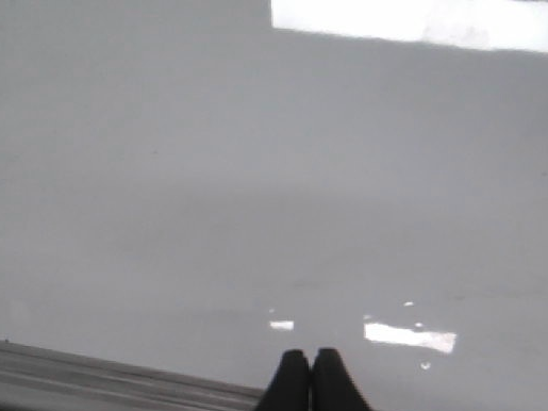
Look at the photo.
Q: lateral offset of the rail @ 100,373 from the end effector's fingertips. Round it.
About 7 cm left.
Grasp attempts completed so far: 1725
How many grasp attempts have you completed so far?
I have completed 1725 grasp attempts so far.
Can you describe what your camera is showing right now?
I see a mostly bare, glossy grey-white surface with bright light reflections, a ridged grey strip along the lower left, and the dark tips of my gripper at the bottom.
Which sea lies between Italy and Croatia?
The Adriatic Sea lies between Italy and Croatia.
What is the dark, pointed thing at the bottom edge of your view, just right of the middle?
The tips of my gripper
